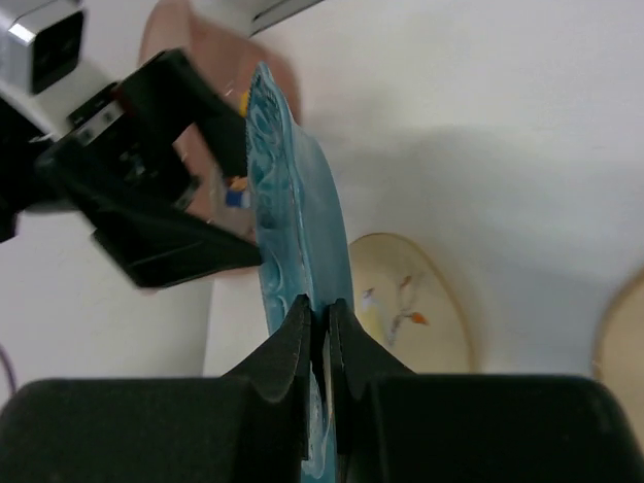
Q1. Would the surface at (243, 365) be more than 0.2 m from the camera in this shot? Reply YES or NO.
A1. NO

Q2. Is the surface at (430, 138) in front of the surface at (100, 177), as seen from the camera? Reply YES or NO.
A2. NO

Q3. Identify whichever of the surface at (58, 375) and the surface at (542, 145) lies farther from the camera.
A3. The surface at (58, 375)

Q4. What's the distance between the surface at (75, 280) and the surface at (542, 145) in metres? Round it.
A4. 0.77 m

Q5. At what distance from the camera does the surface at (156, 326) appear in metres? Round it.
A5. 0.83 m

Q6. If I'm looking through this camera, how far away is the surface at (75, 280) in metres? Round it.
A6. 0.74 m

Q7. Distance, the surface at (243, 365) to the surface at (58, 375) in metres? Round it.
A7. 0.85 m

